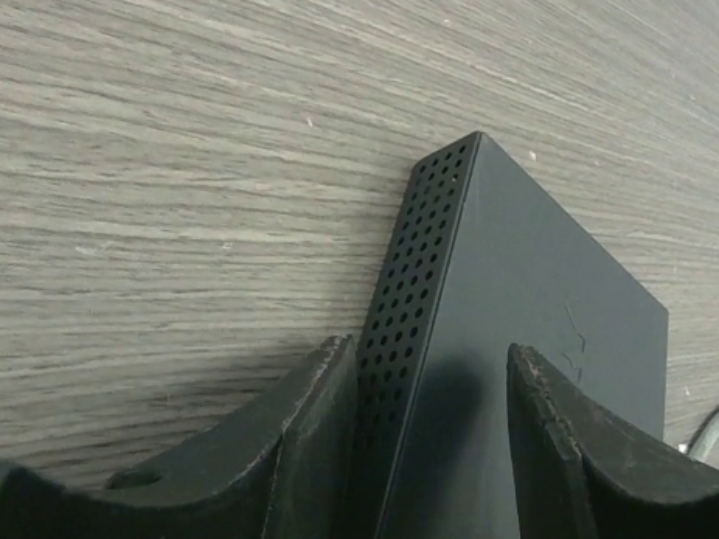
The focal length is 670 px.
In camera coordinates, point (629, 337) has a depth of 19.9 cm.
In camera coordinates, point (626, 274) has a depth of 20.4 cm.
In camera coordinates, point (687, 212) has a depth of 29.7 cm.
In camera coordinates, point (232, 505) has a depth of 6.3 cm.
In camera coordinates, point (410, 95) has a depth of 19.1 cm.
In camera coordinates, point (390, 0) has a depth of 19.6 cm.
